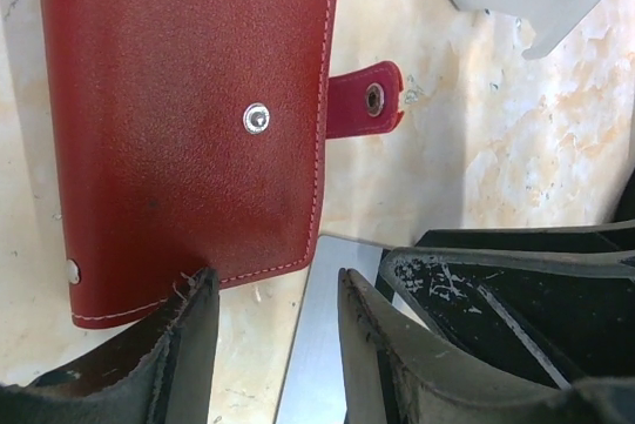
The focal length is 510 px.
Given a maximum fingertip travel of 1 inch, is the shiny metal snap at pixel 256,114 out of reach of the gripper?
yes
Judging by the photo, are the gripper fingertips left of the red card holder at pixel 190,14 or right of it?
right
